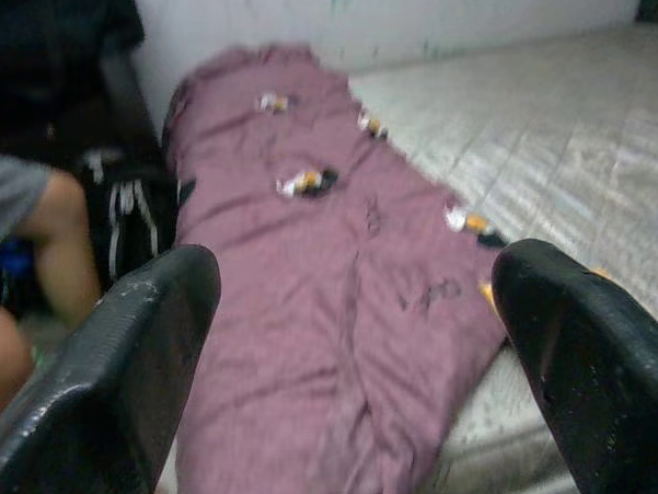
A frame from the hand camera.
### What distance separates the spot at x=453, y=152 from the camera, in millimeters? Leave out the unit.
961

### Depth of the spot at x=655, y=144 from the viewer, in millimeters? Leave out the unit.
896

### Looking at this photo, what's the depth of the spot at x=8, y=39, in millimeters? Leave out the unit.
914

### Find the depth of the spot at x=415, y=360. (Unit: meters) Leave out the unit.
0.443

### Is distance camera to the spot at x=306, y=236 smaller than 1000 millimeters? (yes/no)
Yes

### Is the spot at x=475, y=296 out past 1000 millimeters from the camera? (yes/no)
No

